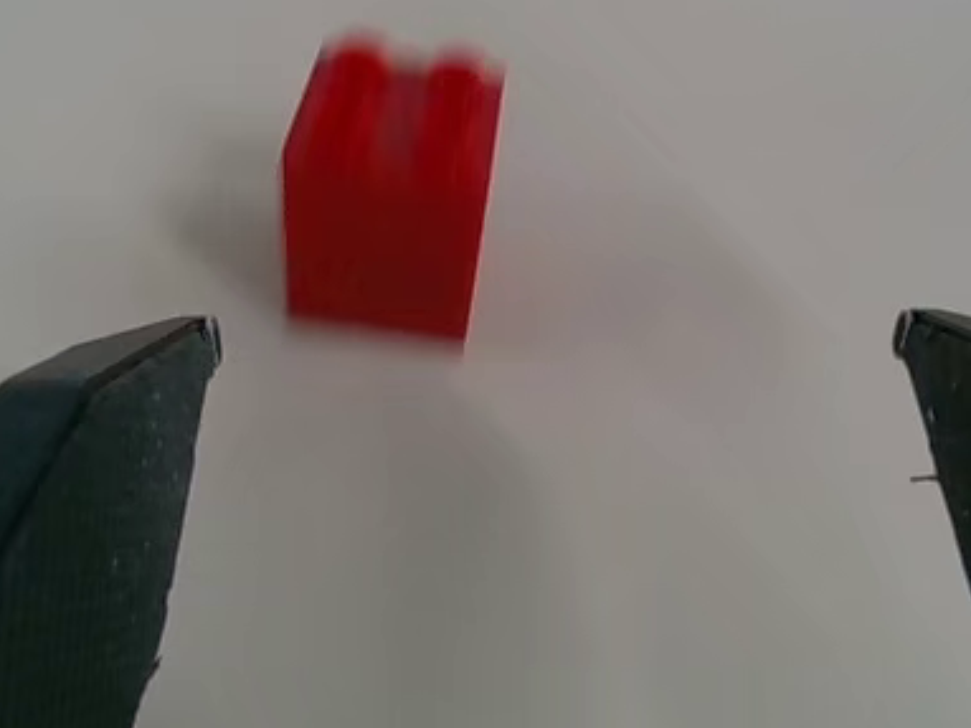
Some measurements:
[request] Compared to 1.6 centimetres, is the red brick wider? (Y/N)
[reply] Y
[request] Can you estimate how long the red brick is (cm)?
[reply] 4.5
